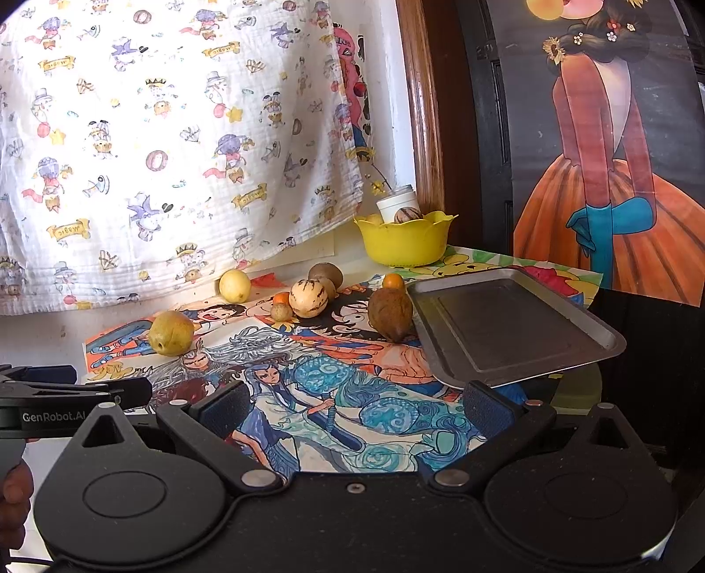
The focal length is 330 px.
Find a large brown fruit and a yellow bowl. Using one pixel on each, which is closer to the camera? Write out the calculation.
Large brown fruit: pixel (390, 309), depth: about 35.7 cm
Yellow bowl: pixel (412, 243), depth: about 61.2 cm
Compare the depths: 35.7 < 61.2
Answer: large brown fruit
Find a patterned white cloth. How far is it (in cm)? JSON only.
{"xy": [177, 142], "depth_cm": 40.8}
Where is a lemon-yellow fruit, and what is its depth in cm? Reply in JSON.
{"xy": [236, 285], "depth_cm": 51.2}
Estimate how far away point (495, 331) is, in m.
0.349
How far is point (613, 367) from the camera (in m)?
0.730
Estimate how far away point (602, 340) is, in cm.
26.9
